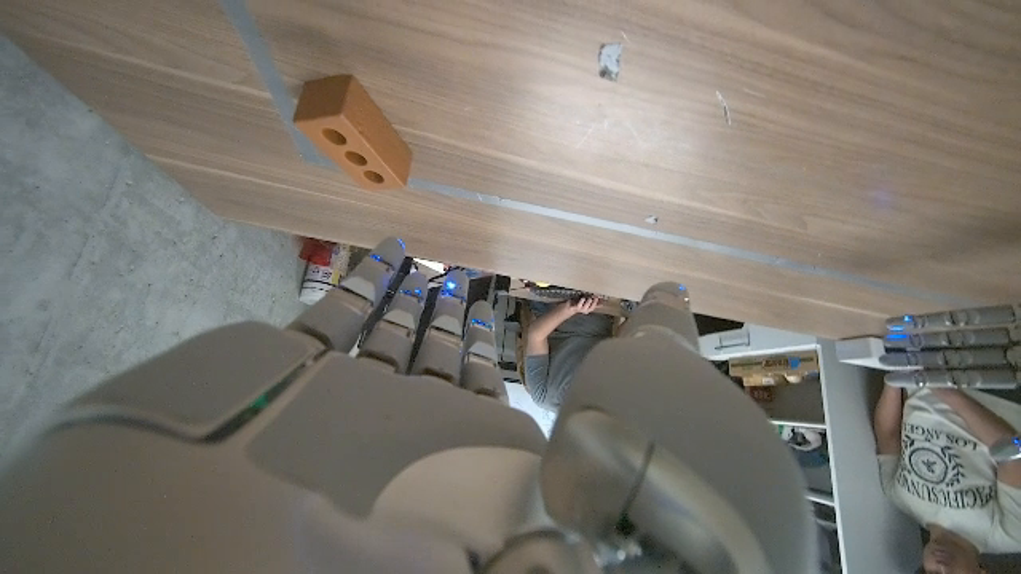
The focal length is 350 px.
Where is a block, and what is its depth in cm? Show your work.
Position in the image: (342, 120)
Opposite edges: (331, 158), (380, 110)
Span in pixels = sqrt((380 - 331)^2 + (158 - 110)^2) = 69 px
Actual span: about 6.5 cm
Distance from the camera = focal length * actual span / span in pixels = 350 * 6.5 / 69 = 33.0 cm
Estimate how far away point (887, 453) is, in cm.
197.0
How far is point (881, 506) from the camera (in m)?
1.996
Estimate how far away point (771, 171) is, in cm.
36.2
